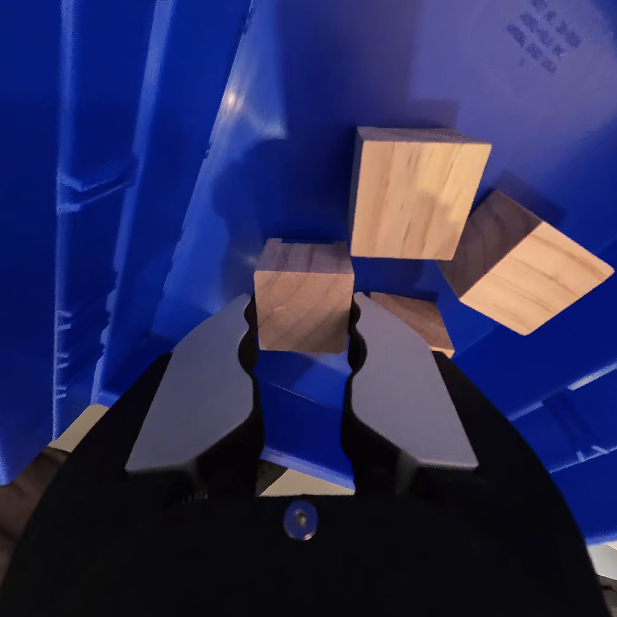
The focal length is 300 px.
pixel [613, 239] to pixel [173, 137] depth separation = 1.7 inches
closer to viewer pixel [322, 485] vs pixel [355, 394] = Pixel [355, 394]
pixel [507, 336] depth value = 6.6 inches
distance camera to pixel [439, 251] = 4.4 inches
